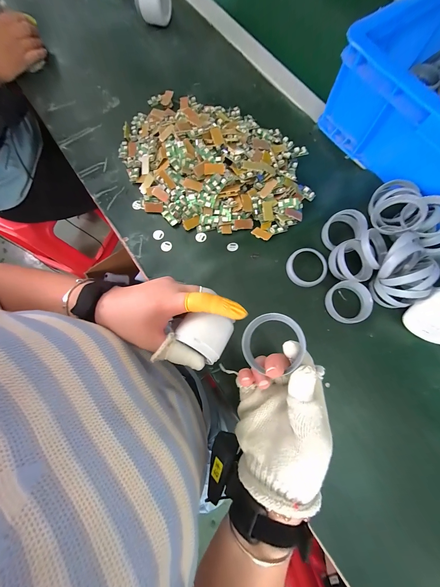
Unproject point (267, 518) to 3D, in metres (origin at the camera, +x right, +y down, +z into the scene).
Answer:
(0.044, 0.206, 0.197)

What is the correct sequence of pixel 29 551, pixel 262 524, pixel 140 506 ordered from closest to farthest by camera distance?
pixel 29 551 → pixel 140 506 → pixel 262 524

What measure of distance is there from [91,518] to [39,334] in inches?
5.50

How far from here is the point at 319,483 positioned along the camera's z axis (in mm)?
186

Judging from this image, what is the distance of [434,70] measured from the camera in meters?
0.416

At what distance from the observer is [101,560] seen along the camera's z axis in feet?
0.415

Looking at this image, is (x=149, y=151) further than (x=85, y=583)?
Yes

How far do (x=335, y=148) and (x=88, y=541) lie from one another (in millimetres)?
567

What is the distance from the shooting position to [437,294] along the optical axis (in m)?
0.281

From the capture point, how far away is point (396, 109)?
286mm

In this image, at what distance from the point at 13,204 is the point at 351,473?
94.6 cm

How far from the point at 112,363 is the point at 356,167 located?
48.4cm

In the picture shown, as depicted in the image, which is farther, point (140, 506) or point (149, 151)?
point (149, 151)

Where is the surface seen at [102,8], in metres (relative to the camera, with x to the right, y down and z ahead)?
(-0.287, -0.698, 0.528)

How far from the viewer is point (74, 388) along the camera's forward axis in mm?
174

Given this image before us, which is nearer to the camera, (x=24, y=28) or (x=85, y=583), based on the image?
(x=85, y=583)

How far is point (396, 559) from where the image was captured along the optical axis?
0.266m

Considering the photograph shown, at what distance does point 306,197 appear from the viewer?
14.29 inches

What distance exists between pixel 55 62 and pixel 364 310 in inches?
30.02

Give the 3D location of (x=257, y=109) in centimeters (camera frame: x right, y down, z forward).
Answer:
(7.1, -34.4, 40.4)

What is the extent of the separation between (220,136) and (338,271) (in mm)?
272

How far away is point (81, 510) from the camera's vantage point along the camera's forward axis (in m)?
0.137

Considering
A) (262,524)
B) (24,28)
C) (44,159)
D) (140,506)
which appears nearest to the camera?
(140,506)
